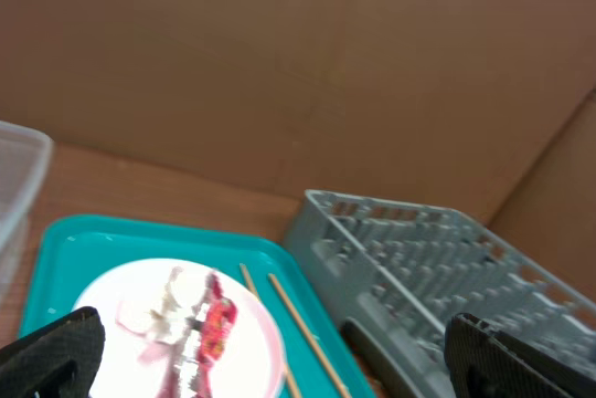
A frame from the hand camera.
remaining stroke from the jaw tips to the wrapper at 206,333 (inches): 5.9
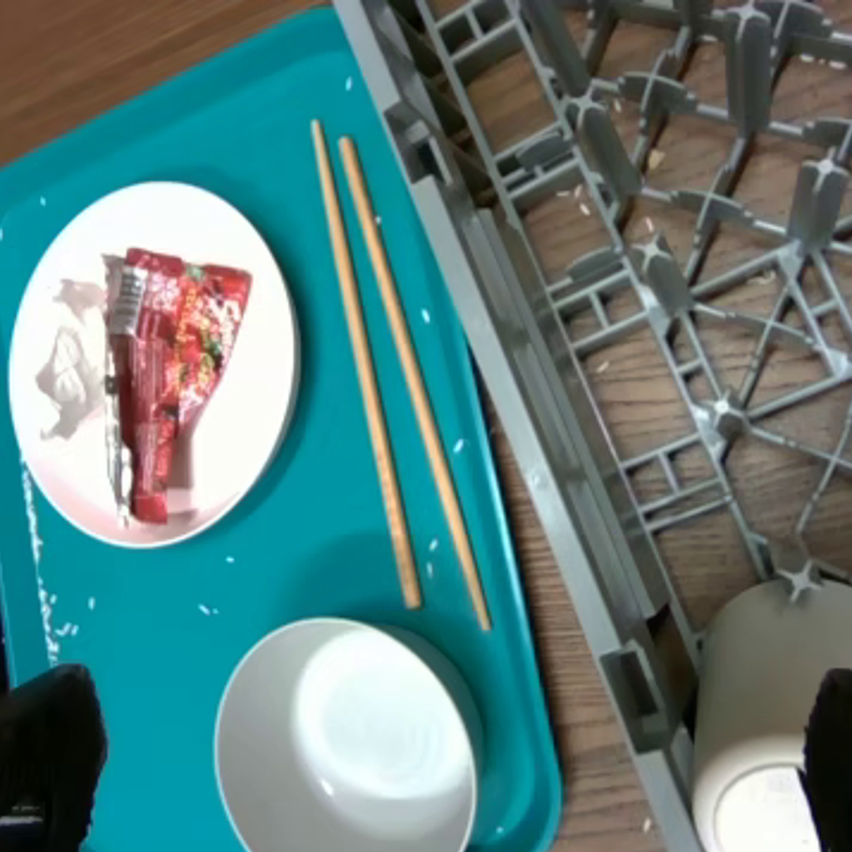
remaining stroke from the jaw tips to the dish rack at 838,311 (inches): 8.1
